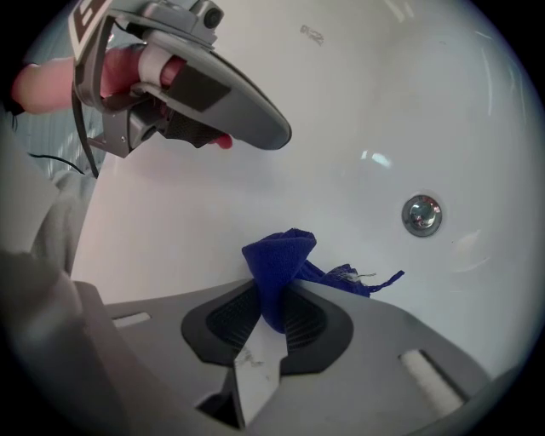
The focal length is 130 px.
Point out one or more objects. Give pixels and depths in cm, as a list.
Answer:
- bunched blue cloth (280,265): 9.6 cm

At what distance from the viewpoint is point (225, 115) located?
0.183 ft

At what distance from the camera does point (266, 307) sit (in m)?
0.09

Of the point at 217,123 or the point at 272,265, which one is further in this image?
the point at 272,265

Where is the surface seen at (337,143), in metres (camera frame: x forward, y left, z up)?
(0.214, -0.124, 0.140)

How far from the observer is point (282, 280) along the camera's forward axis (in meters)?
0.09

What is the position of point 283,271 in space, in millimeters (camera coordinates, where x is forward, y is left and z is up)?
(95, -8, -43)

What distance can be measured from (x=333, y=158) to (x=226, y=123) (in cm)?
21.3

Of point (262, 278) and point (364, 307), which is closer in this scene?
point (364, 307)

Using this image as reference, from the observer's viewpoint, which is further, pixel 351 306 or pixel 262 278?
pixel 262 278

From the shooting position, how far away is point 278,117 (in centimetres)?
6.3

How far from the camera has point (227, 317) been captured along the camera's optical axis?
6.1 centimetres

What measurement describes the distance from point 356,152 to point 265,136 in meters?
0.23

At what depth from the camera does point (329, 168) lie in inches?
8.41

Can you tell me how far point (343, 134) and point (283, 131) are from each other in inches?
8.89

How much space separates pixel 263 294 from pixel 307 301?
0.129 ft

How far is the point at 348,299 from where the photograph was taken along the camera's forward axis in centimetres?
6.1

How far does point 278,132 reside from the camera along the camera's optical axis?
71 millimetres
